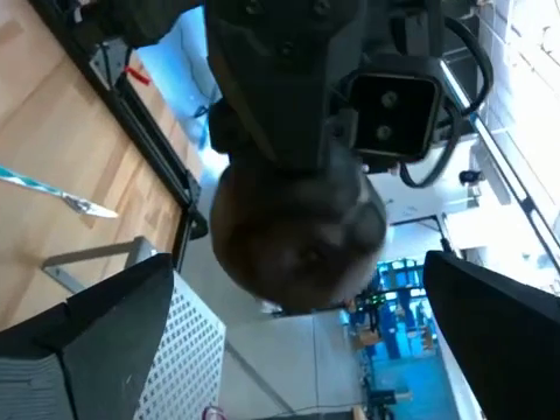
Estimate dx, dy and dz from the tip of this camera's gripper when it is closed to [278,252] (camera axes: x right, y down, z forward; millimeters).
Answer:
(-9, -5, 4)

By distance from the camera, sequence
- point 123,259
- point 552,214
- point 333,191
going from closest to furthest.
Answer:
1. point 333,191
2. point 123,259
3. point 552,214

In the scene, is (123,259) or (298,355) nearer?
(123,259)

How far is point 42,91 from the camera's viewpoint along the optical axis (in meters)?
0.478

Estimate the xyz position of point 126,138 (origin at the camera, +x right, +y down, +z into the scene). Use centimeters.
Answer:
(-26.2, -12.3, 64.2)

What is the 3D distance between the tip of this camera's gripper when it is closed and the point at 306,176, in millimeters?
28

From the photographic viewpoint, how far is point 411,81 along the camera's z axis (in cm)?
18.6

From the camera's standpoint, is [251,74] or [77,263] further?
[77,263]

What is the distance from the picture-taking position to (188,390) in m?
0.421

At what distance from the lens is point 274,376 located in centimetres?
346.1

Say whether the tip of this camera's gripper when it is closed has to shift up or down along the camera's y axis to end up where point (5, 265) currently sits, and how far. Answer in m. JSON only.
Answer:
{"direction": "down", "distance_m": 0.039}

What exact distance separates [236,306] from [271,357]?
806mm

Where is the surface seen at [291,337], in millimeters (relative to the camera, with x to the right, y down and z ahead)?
(119, 1394, 4160)

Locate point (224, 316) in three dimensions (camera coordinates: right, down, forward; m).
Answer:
(-0.407, 0.782, 2.785)

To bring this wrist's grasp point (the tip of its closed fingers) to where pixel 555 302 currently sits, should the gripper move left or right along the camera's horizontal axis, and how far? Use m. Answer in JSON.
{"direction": "right", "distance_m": 0.045}

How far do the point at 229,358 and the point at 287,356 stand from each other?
4.435 ft

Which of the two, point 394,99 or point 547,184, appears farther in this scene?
point 547,184

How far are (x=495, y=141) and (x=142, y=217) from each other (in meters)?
5.130

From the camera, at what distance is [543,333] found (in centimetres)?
6.8

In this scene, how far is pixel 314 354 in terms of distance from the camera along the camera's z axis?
192.54 inches

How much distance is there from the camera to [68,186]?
49.0 centimetres

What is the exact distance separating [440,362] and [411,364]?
1.118ft

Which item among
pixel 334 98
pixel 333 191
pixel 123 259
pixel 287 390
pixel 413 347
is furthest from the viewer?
pixel 413 347

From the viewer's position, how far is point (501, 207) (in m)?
4.641

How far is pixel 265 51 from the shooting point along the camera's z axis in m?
0.131

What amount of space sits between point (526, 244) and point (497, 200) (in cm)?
60.7

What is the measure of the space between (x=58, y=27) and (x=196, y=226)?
0.423 metres
